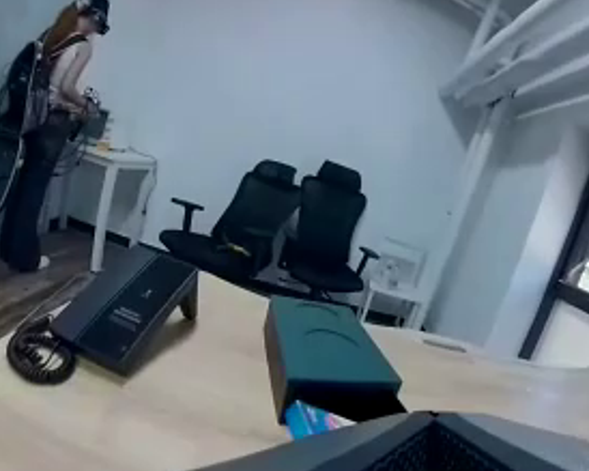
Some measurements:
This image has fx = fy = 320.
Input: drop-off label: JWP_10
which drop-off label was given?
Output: JWP_10
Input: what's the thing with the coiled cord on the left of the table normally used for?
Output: It looks like a desk phone, normally used for making and receiving calls.
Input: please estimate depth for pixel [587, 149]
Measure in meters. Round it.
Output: 1.2 m.
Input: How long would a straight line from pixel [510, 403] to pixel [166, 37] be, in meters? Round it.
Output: 3.2 m.
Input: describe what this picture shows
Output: A tilted view over a light wood table with a black device on a coiled cord and a dark green box with a blue package poking out, with two black office chairs and a person wearing a backpack and headgear behind it.
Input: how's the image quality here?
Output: The room is evenly lit, but the image is low-res and a bit soft.
